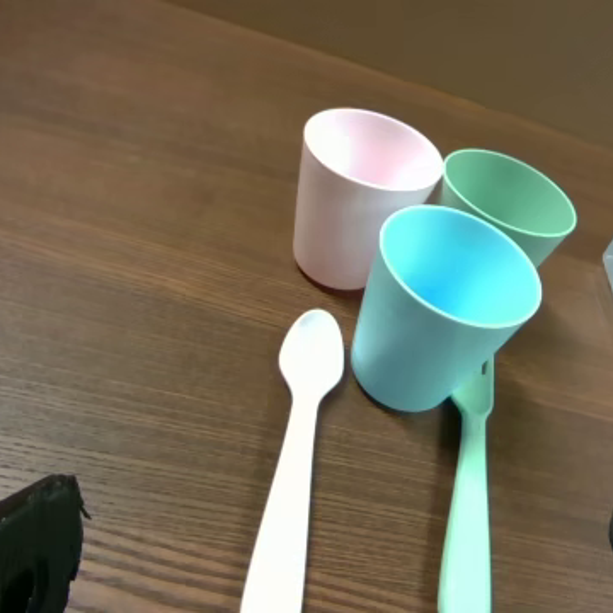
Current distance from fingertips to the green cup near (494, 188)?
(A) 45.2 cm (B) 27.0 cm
B
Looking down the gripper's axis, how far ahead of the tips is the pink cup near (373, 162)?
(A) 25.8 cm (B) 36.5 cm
A
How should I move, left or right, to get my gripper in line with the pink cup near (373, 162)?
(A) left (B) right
B
